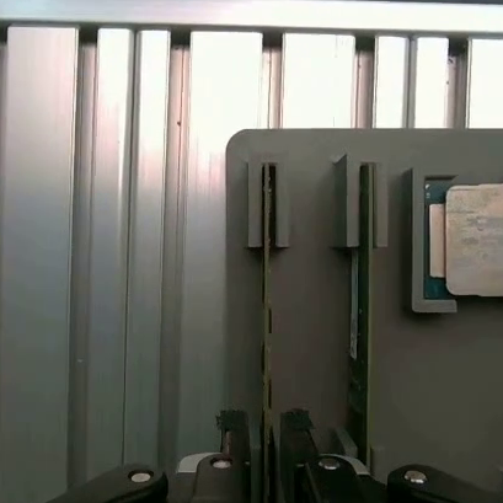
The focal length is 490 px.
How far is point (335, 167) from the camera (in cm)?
20.0
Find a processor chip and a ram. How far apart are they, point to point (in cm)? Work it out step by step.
Processor chip: at (491, 240), depth ≈ 18.6 cm
Ram: at (267, 316), depth ≈ 18.1 cm
Difference across the image ≈ 9.1 cm
Depth difference = 18.6 - 18.1 = 0.5 cm
Distance = √(difference across the image² + depth difference²) = √(9.1² + 0.5²) = 9.1 cm
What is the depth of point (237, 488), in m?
0.093
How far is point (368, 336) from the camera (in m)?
0.176
